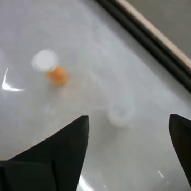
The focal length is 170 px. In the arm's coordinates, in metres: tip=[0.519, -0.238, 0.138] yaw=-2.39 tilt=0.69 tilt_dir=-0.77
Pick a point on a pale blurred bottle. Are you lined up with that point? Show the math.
Pale blurred bottle: pixel (119, 113)
Going straight down, the gripper lands at: (128, 139)
Offset right in the image ~ -0.011 m
Offset up in the image ~ 0.034 m
Image right, in the arm's axes = (cos(yaw), sin(yaw)) = (cos(-2.39), sin(-2.39)) = (-0.731, -0.683)
Image up, in the arm's axes = (-sin(yaw), cos(yaw)) = (0.683, -0.731)
Move = offset right * image right + offset up * image up = -0.011 * (-0.731, -0.683) + 0.034 * (0.683, -0.731) = (0.031, -0.017) m
Target = tip + move = (0.519, -0.238) + (0.031, -0.017) = (0.550, -0.255) m
Distance to move = sqrt(0.031**2 + (-0.017)**2) = 0.035 m
Lined up (within 0.02 m)? 0.035 >= 0.02, so no
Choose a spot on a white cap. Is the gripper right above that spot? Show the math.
White cap: pixel (51, 67)
Going straight down, the gripper lands at: (128, 139)
Offset right in the image ~ -0.086 m
Offset up in the image ~ 0.072 m
Image right, in the arm's axes = (cos(yaw), sin(yaw)) = (cos(-2.39), sin(-2.39)) = (-0.731, -0.683)
Image up, in the arm's axes = (-sin(yaw), cos(yaw)) = (0.683, -0.731)
Move = offset right * image right + offset up * image up = -0.086 * (-0.731, -0.683) + 0.072 * (0.683, -0.731) = (0.112, 0.006) m
Target = tip + move = (0.519, -0.238) + (0.112, 0.006) = (0.631, -0.232) m
Distance to move = sqrt(0.112**2 + 0.006**2) = 0.112 m
Lined up (within 0.02 m)? 0.112 >= 0.02, so no
